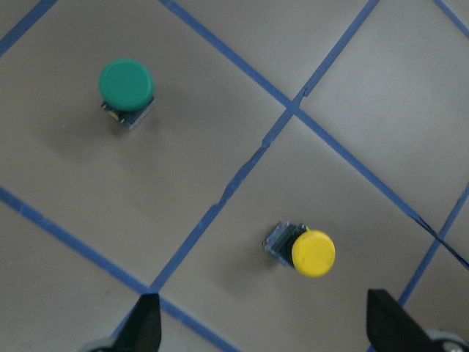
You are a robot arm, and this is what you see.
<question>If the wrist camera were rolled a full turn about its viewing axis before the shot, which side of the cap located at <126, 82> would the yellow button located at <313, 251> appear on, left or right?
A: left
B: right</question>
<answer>B</answer>
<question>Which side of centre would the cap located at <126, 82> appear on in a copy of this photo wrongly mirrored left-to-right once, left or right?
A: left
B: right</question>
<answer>B</answer>
